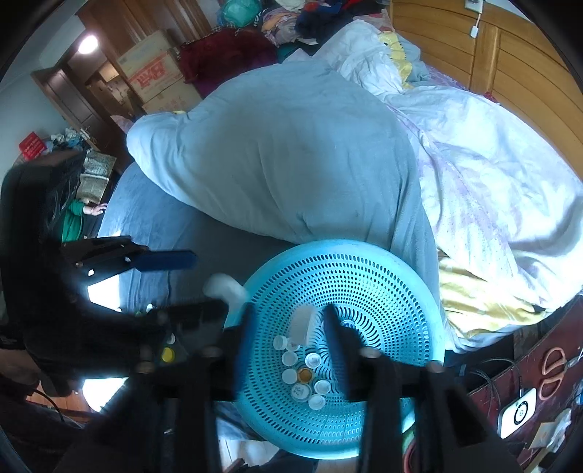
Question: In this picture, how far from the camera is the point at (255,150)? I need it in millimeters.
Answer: approx. 629 mm

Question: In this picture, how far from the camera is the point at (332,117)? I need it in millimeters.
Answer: approx. 511 mm

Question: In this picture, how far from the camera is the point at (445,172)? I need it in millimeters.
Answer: approx. 344 mm

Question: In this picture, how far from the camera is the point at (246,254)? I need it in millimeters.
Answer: approx. 573 mm

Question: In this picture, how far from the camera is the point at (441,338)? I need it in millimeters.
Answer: approx. 238 mm

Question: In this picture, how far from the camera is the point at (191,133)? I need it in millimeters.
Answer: approx. 830 mm

